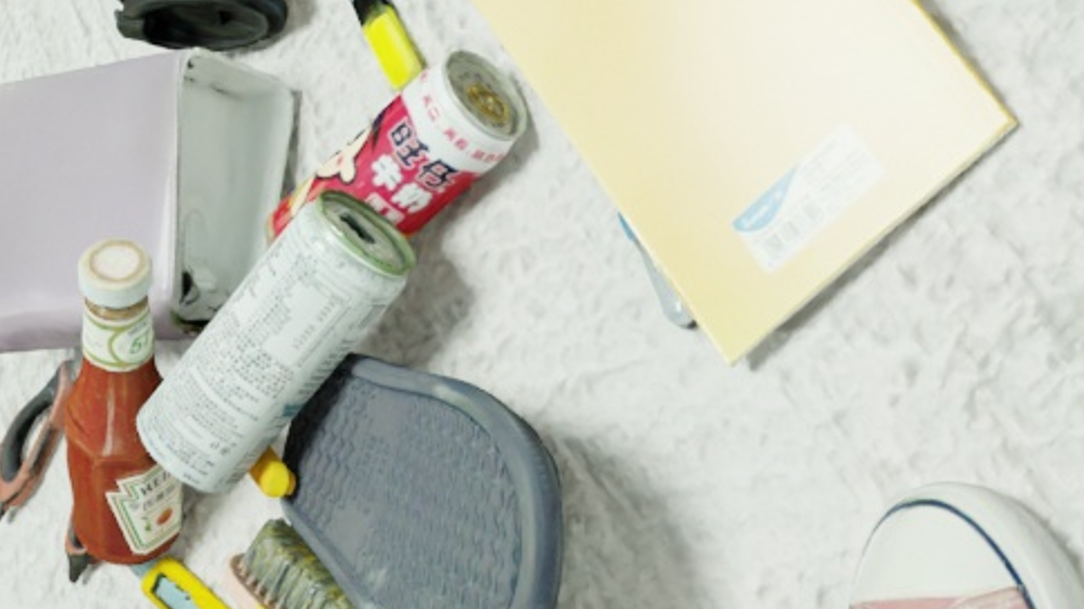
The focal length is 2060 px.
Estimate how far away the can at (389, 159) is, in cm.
95.7
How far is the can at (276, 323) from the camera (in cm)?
94.0
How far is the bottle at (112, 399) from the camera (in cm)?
101.2
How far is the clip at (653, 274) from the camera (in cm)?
84.3
